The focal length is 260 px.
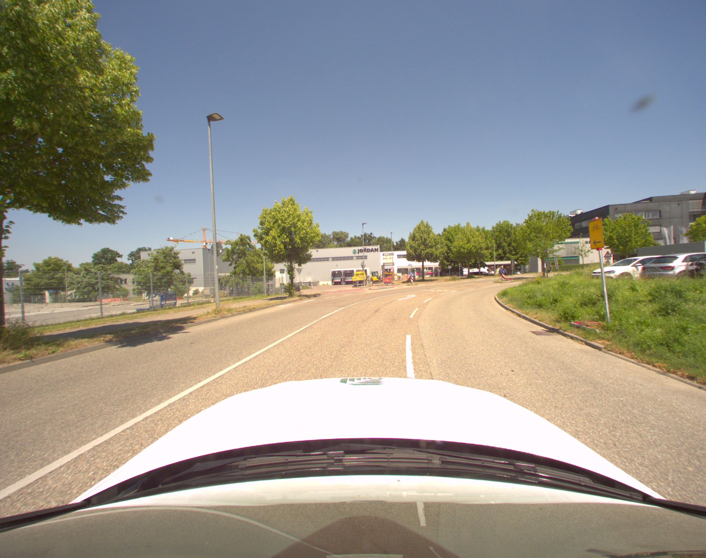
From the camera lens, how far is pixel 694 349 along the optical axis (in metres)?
4.08

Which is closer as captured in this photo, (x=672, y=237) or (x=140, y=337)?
(x=140, y=337)

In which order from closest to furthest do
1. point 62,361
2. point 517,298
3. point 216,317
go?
point 62,361, point 216,317, point 517,298

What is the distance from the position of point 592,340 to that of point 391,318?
542cm

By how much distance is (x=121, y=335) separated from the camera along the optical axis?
6680 millimetres

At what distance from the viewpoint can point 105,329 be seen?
8.81m

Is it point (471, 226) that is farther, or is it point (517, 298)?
point (471, 226)

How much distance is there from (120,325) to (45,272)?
7964 centimetres

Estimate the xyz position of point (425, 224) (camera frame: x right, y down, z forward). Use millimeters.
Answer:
(11611, -9079, 45745)

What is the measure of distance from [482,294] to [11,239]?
69.8 ft

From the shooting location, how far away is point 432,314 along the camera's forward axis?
402 inches

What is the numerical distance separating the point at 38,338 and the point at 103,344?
3.33 ft

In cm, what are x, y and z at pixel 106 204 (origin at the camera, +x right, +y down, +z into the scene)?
(-669, -191, 702)

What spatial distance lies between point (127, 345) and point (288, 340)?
3780mm

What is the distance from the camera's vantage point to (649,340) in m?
4.51

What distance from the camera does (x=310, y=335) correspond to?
23.3ft

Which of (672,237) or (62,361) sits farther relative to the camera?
(672,237)

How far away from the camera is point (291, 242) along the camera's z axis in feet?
60.4

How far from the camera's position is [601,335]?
544 cm

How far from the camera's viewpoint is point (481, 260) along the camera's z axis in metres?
52.6

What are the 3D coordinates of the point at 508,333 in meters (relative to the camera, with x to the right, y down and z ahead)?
(3.88, 1.41, 6.79)

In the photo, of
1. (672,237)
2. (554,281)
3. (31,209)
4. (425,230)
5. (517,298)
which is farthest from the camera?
(672,237)

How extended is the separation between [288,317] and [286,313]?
1.10 meters
